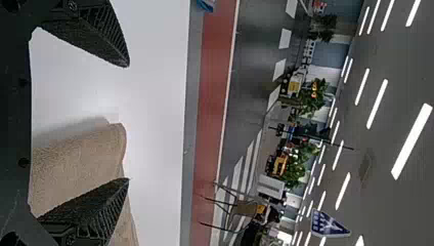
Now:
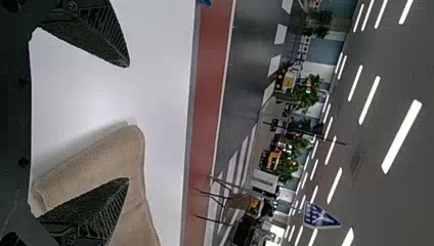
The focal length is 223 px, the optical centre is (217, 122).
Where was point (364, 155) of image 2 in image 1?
[373, 160]
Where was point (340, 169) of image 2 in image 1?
[348, 174]
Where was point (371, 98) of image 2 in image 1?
[378, 102]
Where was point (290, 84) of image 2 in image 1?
[295, 88]
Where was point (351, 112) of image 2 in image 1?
[358, 116]
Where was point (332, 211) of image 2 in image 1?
[340, 219]
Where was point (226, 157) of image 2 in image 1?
[231, 162]
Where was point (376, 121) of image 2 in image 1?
[384, 125]
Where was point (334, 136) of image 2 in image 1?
[341, 141]
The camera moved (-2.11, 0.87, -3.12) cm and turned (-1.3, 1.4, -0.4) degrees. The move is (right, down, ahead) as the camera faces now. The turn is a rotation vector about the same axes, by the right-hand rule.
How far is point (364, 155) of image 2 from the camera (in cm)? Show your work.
Match in image 1: (373, 160)
Lens distortion: small
Without the rotation = (373, 160) rotated by (1.3, -1.4, 0.4) degrees = (364, 155)
Shift in x = 364 - 364 = 0 px, too small to triangulate
Depth by eye ≈ 505.1 cm
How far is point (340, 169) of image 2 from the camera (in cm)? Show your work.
Match in image 1: (348, 174)
Lens distortion: small
Without the rotation = (348, 174) rotated by (1.3, -1.4, 0.4) degrees = (340, 169)
Shift in x = 340 - 340 = 0 px, too small to triangulate
Depth by eye ≈ 679.6 cm
